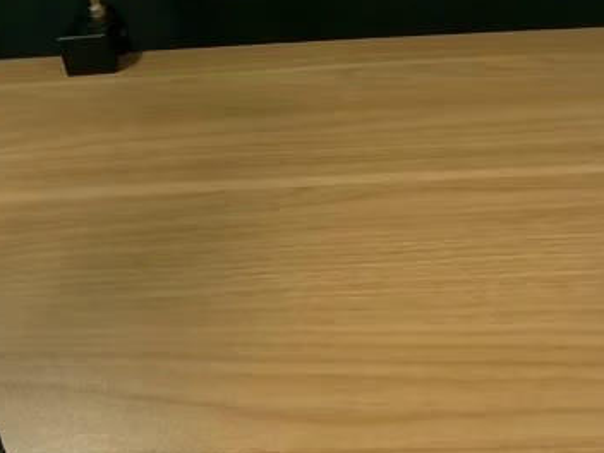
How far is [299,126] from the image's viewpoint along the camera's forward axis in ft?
1.568

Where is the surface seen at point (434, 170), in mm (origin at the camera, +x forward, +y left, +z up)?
(417, -84, 35)

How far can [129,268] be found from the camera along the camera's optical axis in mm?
365

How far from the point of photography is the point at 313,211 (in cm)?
39.2

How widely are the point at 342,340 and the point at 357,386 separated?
28mm

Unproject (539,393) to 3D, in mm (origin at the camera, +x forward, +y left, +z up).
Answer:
(275, -99, -70)

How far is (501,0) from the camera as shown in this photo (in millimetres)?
655

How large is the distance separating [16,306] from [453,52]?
39.5cm

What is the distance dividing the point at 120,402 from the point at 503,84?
0.364 metres

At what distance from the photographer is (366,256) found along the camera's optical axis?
35.5 centimetres

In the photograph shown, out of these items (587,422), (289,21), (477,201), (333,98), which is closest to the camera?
(587,422)

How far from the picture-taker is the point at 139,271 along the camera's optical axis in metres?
0.361

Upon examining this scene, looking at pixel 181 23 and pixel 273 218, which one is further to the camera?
pixel 181 23

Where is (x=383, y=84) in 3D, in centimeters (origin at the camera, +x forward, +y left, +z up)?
(51.9, -6.4, 11.1)

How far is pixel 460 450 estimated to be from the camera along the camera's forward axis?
25.7 centimetres

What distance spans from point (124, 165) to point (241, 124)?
8.8 cm

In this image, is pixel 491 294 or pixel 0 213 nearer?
pixel 491 294

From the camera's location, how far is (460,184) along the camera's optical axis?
0.402 meters

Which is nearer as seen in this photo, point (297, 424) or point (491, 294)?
point (297, 424)

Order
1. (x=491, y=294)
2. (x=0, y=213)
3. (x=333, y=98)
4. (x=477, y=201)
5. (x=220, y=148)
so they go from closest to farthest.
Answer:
(x=491, y=294) → (x=477, y=201) → (x=0, y=213) → (x=220, y=148) → (x=333, y=98)

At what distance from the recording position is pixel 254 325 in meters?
0.322

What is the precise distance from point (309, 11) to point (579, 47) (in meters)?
0.273

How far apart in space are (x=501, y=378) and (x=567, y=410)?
0.096 ft
